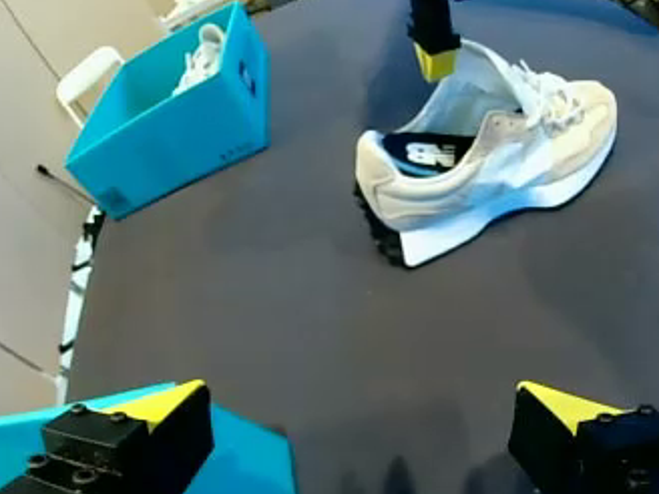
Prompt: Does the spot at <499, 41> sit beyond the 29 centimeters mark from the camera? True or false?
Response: true

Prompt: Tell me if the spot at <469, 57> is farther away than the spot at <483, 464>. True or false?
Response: true

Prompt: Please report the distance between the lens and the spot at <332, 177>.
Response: 50.8 centimeters from the camera.

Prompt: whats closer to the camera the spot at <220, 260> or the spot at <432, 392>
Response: The spot at <432, 392>, I think.

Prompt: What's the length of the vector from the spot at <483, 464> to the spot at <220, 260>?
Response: Looks like 36.4 centimeters.

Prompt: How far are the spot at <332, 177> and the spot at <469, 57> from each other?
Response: My estimate is 23.4 centimeters.

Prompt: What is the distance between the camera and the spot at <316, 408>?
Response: Maybe 34.3 centimeters.

